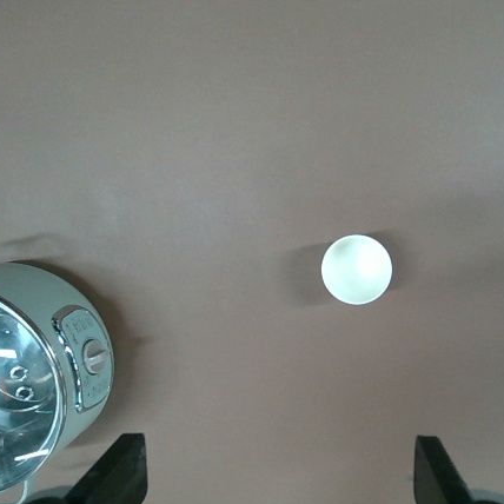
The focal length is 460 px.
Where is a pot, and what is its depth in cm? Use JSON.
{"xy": [20, 358], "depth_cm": 52.8}
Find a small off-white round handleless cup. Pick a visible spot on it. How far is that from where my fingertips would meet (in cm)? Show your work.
Where the fingertips would meet: pixel (280, 460), depth ≈ 16.4 cm
Small off-white round handleless cup: pixel (356, 267), depth ≈ 52.3 cm
Forward = object depth - fingertip depth = 52.3 - 16.4 = 35.9 cm
Right of the fingertips ≈ 6.5 cm
Down from the fingertips ≈ -8.5 cm
Distance = √(forward² + right² + down²) = √(35.9² + 6.5² + (-8.5)²) = 37.5 cm
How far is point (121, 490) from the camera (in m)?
0.132
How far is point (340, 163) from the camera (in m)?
0.565
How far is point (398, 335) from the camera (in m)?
0.601
